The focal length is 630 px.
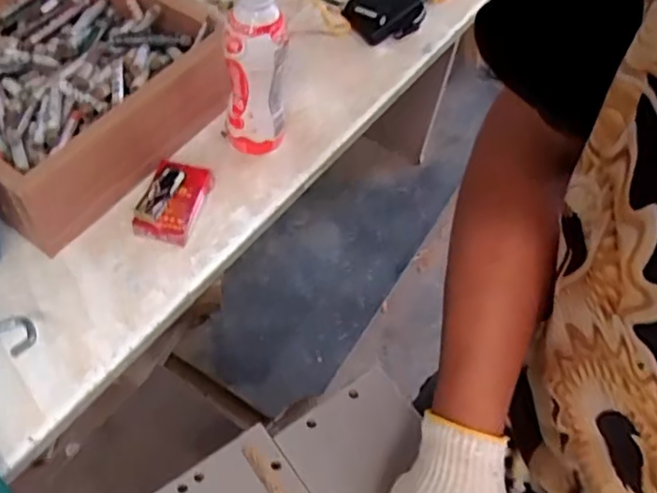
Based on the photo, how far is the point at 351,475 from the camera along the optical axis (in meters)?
0.538

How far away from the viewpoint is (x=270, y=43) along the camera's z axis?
0.585 m

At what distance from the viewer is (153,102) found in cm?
59.7

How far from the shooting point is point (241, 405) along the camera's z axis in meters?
1.312

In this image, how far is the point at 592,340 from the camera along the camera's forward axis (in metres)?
0.381

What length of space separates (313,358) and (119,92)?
0.891 m

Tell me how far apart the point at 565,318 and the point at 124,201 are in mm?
438

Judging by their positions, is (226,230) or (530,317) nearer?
(530,317)

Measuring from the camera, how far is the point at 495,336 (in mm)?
458

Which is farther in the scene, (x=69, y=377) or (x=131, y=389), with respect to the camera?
(x=131, y=389)

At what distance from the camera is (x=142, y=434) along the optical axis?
0.686 metres

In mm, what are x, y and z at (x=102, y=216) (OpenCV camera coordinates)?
(-231, -31, 621)

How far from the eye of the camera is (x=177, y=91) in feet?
2.026

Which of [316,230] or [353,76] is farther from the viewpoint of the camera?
[316,230]

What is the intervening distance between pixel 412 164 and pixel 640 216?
1398 millimetres

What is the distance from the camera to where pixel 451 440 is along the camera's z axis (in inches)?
17.30

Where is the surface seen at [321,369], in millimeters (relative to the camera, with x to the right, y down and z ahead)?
(-18, 267, 1374)

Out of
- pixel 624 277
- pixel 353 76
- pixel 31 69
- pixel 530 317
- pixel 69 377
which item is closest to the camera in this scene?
pixel 624 277

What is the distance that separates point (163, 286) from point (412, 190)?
1.146m

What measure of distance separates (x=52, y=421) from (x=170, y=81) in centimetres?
33.7

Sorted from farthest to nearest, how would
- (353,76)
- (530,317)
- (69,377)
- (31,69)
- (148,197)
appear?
(353,76) → (31,69) → (148,197) → (69,377) → (530,317)

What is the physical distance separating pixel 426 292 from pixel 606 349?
4.280 feet

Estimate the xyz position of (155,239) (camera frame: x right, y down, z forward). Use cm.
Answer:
(-17.3, -0.7, 61.6)
